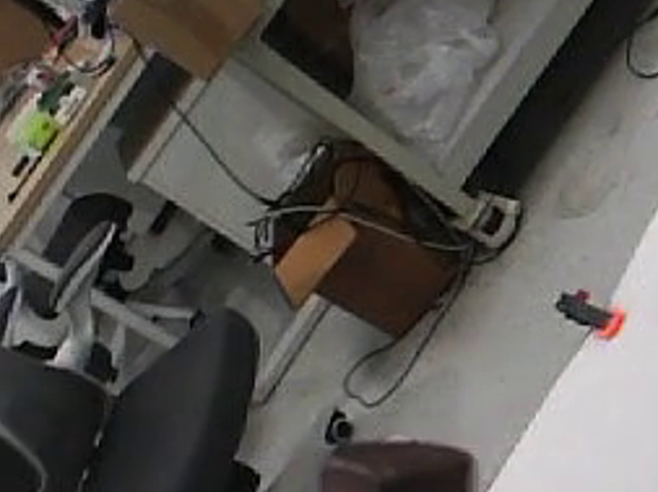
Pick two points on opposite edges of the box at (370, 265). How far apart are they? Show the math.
True span: about 41.6 cm
Edges: (296, 191), (421, 316)
Span in pixels = sqrt((421 - 296)^2 + (316 - 191)^2) = 177 px
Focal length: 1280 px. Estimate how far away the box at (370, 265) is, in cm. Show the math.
Depth = focal length * true span / span in pixels = 1280 * 41.6 / 177 = 300.8 cm
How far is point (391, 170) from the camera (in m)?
2.905
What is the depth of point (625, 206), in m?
2.468
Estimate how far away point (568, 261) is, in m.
2.530
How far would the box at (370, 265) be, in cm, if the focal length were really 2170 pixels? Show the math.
Depth = focal length * true span / span in pixels = 2170 * 41.6 / 177 = 510.0 cm
